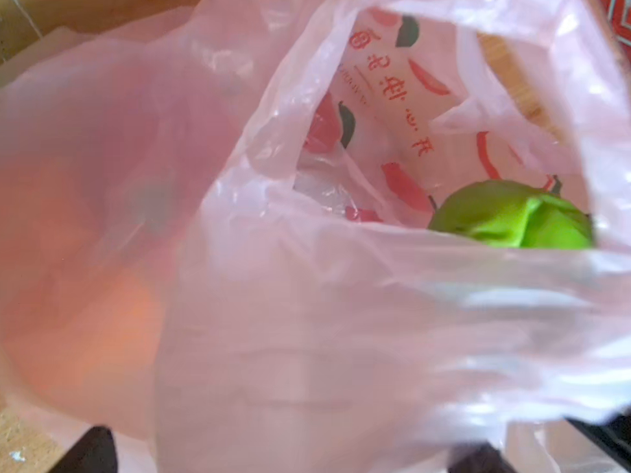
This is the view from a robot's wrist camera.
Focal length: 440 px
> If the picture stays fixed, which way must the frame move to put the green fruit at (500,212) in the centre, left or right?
Right.
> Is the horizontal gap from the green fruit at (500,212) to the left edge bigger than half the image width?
Yes.
